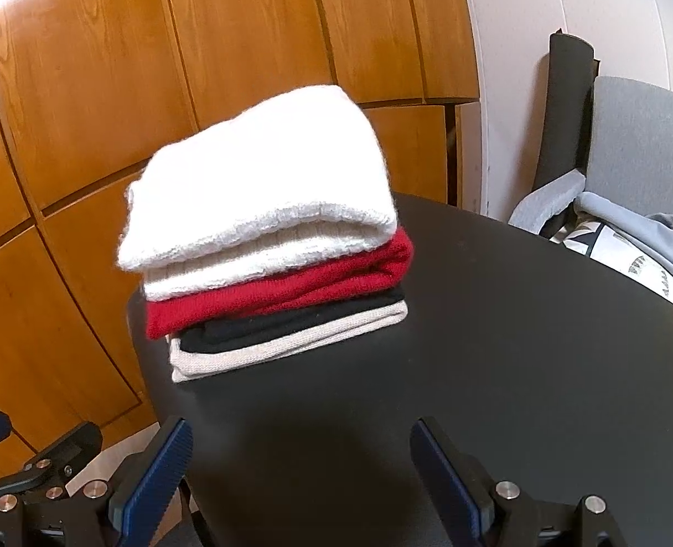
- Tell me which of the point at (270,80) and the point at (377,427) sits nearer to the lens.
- It looks like the point at (377,427) is nearer.
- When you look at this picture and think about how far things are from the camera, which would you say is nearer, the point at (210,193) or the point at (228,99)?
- The point at (210,193) sits closer.
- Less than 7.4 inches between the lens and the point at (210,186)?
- No.
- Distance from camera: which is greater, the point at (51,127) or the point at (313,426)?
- The point at (51,127) is deeper.
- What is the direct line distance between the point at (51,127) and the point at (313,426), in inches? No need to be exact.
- Looks like 29 inches.
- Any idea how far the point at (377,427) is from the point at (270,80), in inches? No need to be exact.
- Close to 30 inches.
